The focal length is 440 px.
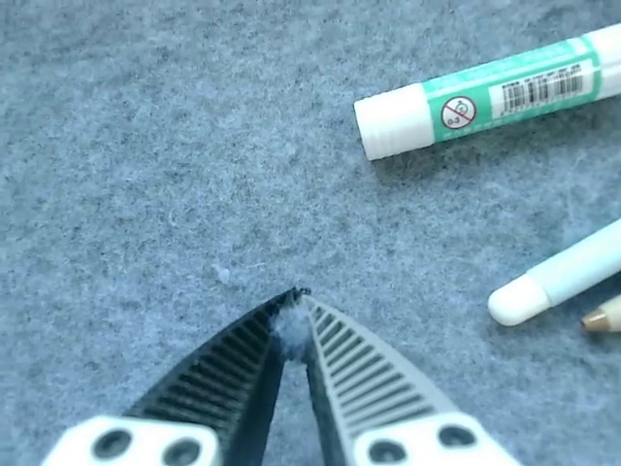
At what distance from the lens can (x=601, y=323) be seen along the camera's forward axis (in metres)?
0.12

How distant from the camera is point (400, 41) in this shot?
0.492 feet

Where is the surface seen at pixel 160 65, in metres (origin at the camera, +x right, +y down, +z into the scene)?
(-0.057, -0.064, 0.169)

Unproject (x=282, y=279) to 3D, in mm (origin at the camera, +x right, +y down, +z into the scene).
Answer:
(-9, 17, 151)

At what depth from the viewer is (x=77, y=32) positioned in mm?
180

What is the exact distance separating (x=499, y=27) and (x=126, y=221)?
0.484 feet

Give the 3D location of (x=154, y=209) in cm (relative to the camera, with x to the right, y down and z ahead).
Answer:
(-5.9, -0.8, 16.7)

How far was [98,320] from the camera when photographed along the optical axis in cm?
16.7

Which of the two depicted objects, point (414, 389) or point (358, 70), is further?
point (358, 70)

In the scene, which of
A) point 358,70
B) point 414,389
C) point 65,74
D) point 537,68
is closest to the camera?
point 414,389

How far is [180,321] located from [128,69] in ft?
0.33

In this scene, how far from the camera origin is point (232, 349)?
106mm

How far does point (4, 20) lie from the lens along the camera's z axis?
7.49 inches

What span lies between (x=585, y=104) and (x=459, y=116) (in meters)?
0.04

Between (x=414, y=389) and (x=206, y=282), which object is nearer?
(x=414, y=389)

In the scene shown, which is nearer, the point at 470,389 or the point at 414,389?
the point at 414,389

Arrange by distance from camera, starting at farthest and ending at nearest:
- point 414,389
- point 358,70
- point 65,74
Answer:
1. point 65,74
2. point 358,70
3. point 414,389

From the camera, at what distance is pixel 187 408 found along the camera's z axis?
0.09 metres

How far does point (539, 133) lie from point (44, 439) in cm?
20.5

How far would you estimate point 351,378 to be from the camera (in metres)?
0.10

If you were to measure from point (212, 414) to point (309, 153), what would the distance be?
9.3cm

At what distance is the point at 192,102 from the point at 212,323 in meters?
0.08

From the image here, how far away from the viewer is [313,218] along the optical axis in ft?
0.49
